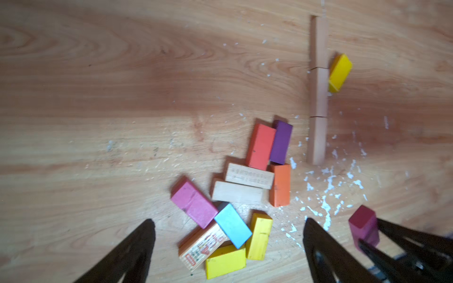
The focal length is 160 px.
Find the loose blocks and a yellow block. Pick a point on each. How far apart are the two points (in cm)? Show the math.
Loose blocks: pixel (237, 193), depth ≈ 22.5 cm
Yellow block: pixel (340, 72), depth ≈ 27.8 cm
Difference in the image plane ≈ 25.7 cm
Depth difference = 27.8 − 22.5 = 5.3 cm
Distance = √(difference in the image plane² + depth difference²) = √(25.7² + 5.3²) = 26.2 cm
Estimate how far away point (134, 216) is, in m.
0.197
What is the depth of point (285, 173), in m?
0.249
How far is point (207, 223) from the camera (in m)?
0.212
